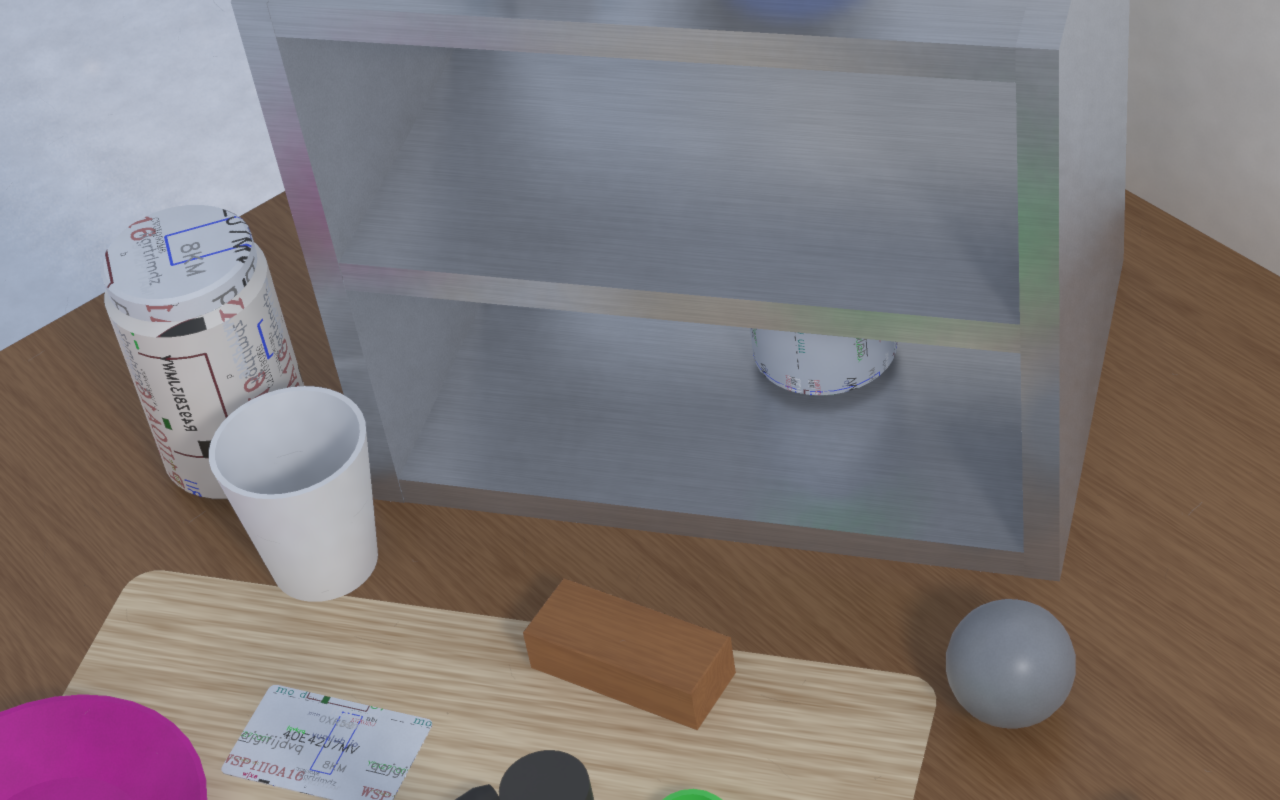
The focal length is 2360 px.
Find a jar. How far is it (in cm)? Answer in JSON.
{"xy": [195, 329], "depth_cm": 113.5}
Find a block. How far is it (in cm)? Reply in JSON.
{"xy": [630, 653], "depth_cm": 107.5}
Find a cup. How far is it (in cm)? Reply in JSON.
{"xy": [293, 455], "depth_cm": 116.7}
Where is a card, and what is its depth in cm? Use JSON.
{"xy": [327, 746], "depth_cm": 109.1}
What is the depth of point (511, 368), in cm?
124.1
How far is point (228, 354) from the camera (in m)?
1.15
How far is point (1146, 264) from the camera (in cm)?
126.4
